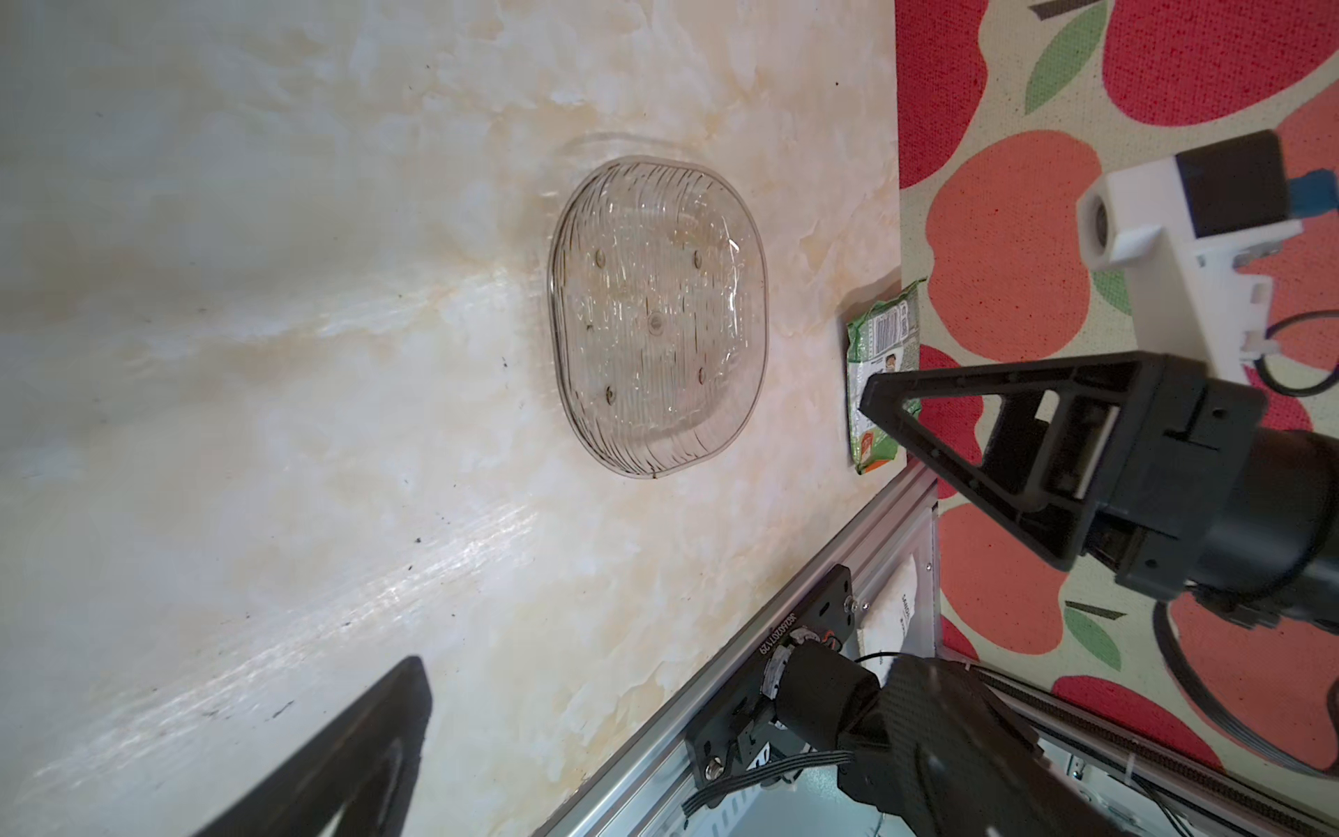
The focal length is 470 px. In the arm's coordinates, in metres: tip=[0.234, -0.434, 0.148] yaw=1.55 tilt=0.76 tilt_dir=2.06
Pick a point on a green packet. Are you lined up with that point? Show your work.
Green packet: pixel (881, 333)
Going straight down, the gripper lands at: (447, 508)
Offset right in the picture ≈ 0.332 m
Offset up in the picture ≈ 0.074 m
Picture right, in the arm's axes = (cos(yaw), sin(yaw)) = (cos(1.55), sin(1.55)) = (0.021, 1.000)
Picture up, in the arm's axes = (-sin(yaw), cos(yaw)) = (-1.000, 0.021)
Move = offset right · picture right + offset up · picture up = 0.332 · (0.021, 1.000) + 0.074 · (-1.000, 0.021) = (-0.067, 0.334) m
New position = tip + move = (0.234, -0.434) + (-0.067, 0.334) = (0.167, -0.100) m
Distance to move = √((-0.067)² + 0.334²) = 0.341 m
Lined up (within 0.02 m)? 0.341 ≥ 0.02, so no
